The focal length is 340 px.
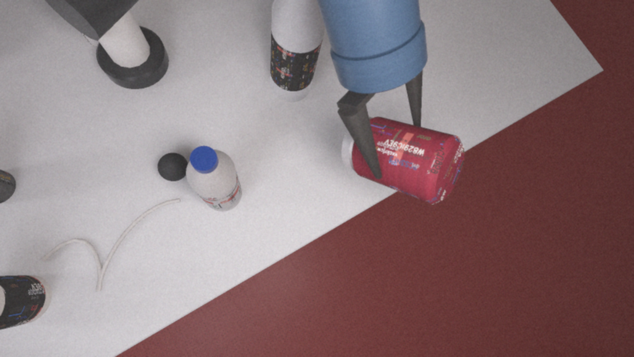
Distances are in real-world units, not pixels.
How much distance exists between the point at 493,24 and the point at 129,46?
2.361 feet

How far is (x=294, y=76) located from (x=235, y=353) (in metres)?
1.003

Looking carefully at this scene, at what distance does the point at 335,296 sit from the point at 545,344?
849 mm

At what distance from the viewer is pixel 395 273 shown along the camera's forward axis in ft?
4.288

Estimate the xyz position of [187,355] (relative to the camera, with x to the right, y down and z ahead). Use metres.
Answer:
(-0.429, 0.589, 1.136)

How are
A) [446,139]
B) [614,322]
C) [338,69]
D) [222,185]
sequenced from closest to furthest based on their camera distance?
1. [338,69]
2. [446,139]
3. [222,185]
4. [614,322]

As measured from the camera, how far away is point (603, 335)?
136.6cm

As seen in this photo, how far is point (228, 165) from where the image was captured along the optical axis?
1.422 ft

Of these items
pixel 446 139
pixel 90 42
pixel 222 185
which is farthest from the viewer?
pixel 90 42

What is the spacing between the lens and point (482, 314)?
1.316 meters

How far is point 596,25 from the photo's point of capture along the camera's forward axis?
1790 millimetres

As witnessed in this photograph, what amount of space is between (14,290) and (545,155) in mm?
1814

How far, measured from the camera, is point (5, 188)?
0.500 m

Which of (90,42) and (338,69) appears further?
(90,42)

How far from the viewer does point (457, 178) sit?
360mm

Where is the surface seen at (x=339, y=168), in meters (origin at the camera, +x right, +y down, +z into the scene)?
(0.041, -0.017, 0.609)

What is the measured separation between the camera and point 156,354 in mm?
1124

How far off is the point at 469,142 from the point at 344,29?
0.502 m

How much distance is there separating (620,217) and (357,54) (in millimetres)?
1845

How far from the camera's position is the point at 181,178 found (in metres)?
0.542

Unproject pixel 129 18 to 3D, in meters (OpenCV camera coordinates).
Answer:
(-0.269, -0.229, 0.489)

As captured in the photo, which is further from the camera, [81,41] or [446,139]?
[81,41]

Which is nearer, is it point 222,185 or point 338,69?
point 338,69
